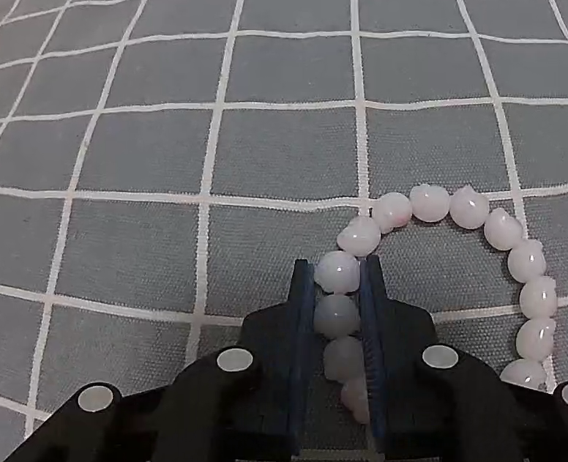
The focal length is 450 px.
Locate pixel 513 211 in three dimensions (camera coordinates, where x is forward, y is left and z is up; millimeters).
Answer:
(124, -69, 4)

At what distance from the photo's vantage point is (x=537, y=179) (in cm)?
12.8

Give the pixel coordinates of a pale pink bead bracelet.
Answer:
[532, 263]

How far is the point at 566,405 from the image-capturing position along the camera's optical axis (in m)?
0.058

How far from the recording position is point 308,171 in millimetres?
138

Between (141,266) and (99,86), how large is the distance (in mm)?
83

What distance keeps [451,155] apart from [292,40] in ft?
0.254

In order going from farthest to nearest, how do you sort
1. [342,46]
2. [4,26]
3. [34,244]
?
[4,26] > [342,46] > [34,244]

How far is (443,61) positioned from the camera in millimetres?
153

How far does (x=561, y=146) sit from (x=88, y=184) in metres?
0.164

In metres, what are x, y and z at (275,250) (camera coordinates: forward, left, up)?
(0.128, 0.002, -0.006)

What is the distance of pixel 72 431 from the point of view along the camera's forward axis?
6.1 cm

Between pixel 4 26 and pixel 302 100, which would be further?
pixel 4 26

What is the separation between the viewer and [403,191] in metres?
0.131

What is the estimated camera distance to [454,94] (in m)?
0.145

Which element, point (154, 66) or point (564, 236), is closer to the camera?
point (564, 236)

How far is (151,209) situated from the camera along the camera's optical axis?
138 millimetres

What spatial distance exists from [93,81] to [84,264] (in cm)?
8.0
